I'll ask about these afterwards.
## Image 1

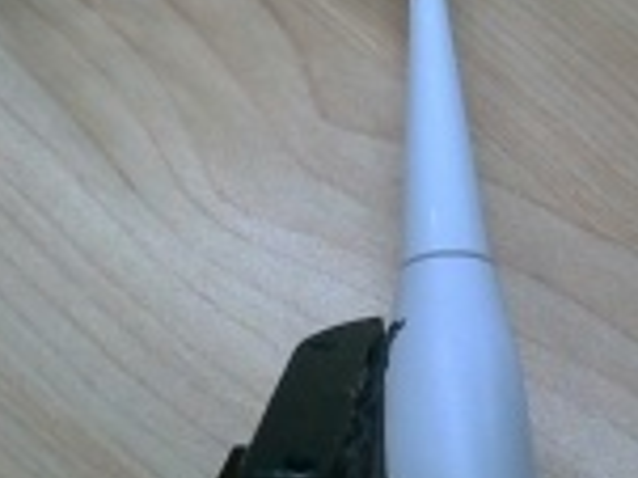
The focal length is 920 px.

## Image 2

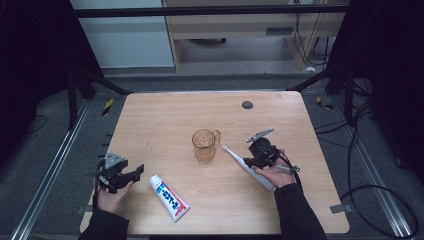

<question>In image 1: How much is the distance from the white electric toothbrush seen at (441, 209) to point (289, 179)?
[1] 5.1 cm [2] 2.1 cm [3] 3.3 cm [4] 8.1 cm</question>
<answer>3</answer>
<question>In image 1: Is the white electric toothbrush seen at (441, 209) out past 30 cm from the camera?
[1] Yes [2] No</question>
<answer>2</answer>
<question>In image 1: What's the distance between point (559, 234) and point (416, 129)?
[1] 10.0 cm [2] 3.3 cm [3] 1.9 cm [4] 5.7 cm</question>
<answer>2</answer>
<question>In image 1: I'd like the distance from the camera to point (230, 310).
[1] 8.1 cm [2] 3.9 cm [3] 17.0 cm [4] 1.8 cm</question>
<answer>3</answer>
